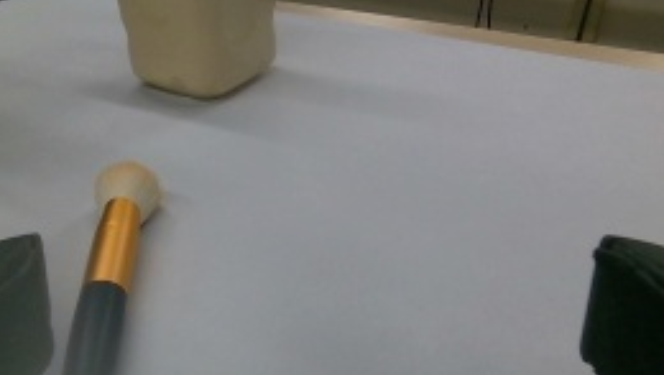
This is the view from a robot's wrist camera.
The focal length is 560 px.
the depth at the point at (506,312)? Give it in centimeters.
20.5 cm.
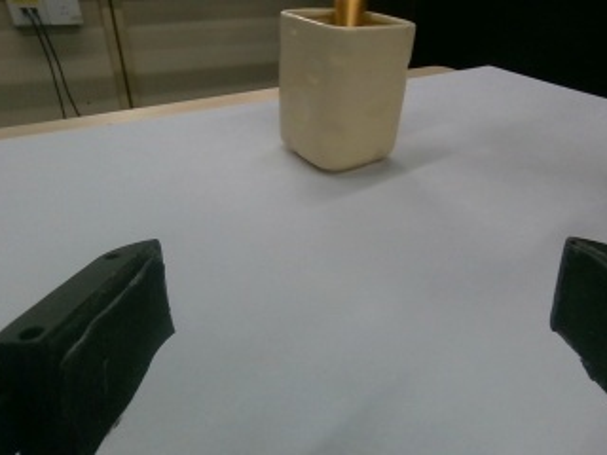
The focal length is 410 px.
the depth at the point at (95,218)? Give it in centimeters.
26.4 cm.
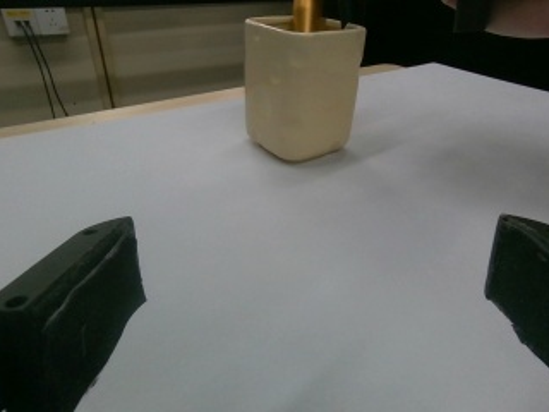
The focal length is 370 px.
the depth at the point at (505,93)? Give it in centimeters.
54.7 cm.
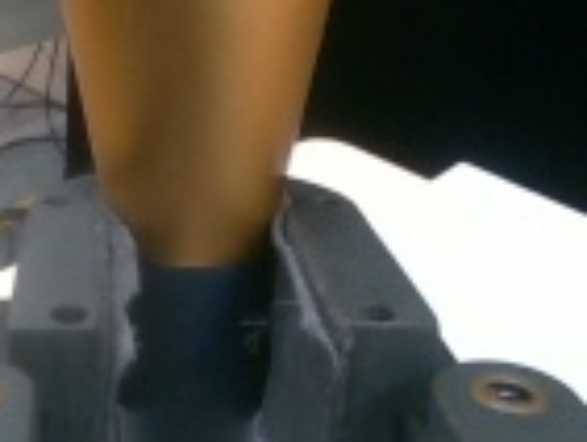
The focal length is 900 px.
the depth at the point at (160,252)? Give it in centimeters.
7.9 cm.
